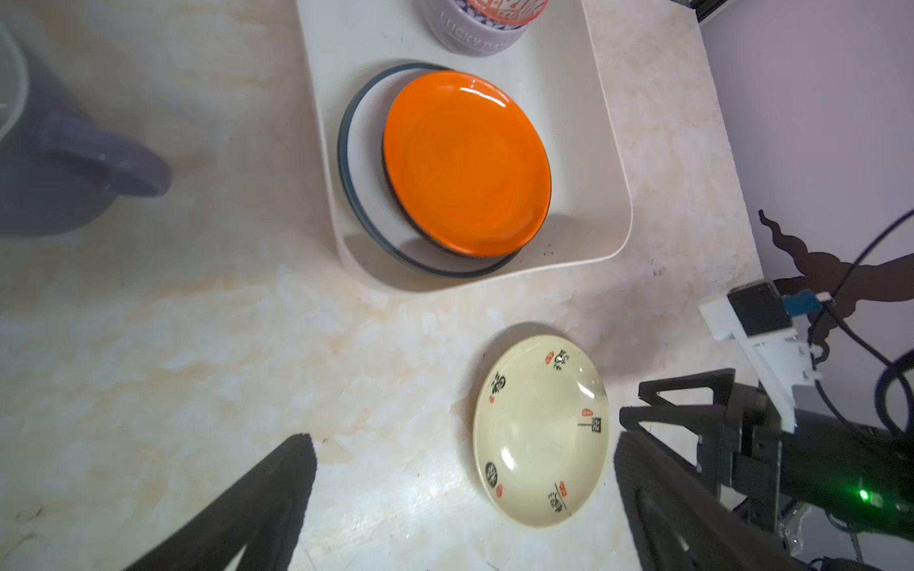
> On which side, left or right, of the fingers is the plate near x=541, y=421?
The answer is right.
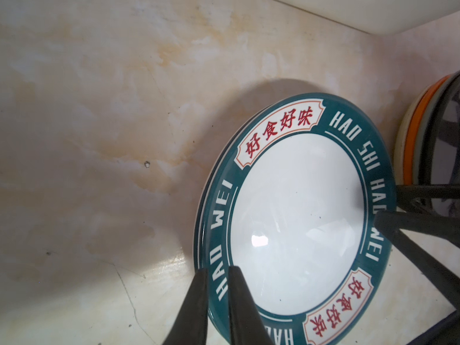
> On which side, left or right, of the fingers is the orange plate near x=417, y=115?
The answer is right.
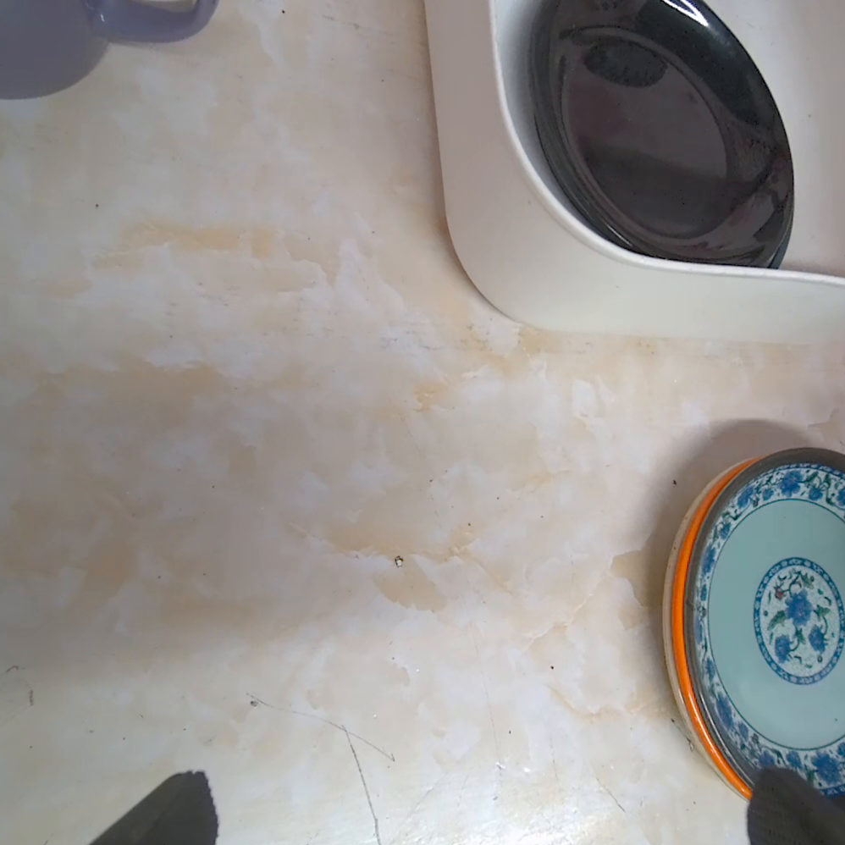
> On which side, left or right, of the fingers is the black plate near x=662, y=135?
The answer is right.
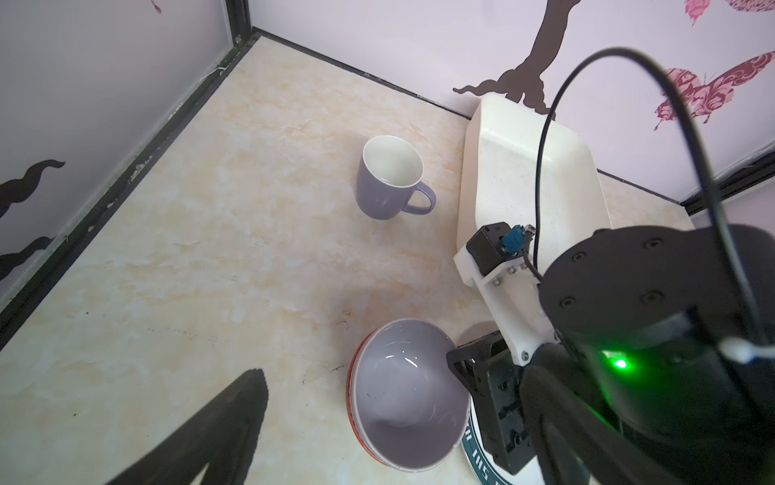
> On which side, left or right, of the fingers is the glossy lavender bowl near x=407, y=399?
The answer is right.
